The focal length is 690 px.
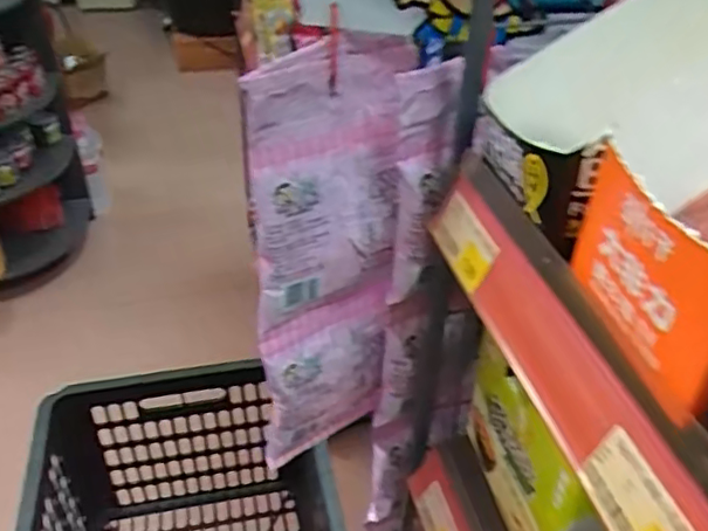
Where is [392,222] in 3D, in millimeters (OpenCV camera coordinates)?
(26, -29, 466)

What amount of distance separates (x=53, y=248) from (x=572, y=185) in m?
2.040

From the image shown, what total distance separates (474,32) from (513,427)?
0.245 m

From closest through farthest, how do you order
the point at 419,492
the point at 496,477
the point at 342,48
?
the point at 342,48 → the point at 496,477 → the point at 419,492

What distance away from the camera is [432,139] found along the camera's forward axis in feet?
1.392

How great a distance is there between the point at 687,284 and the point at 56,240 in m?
2.121

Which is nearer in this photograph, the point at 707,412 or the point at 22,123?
the point at 707,412

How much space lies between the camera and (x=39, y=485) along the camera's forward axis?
2.691ft

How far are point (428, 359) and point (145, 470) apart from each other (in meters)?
0.626

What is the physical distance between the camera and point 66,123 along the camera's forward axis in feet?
7.223

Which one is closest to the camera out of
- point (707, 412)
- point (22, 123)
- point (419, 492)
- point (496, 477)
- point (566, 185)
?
point (707, 412)

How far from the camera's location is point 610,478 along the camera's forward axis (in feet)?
0.855

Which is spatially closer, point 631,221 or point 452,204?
point 631,221

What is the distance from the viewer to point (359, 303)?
51.4 centimetres

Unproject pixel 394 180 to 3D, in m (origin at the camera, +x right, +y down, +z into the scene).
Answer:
(0.027, -0.056, 0.455)

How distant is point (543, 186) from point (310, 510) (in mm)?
817

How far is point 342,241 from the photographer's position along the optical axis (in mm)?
455

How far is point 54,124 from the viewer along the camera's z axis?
2.122 m

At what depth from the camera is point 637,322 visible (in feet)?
0.860

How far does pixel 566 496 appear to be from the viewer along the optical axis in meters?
0.385

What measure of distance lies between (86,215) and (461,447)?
204.8 cm

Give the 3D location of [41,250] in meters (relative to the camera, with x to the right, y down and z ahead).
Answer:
(-0.943, -0.044, 2.080)

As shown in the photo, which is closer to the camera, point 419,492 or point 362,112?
point 362,112
